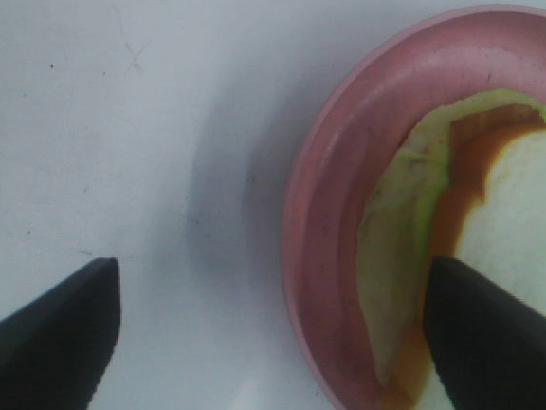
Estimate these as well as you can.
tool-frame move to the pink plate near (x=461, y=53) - 0.090 metres right, then 0.043 metres up, then 0.125 metres forward
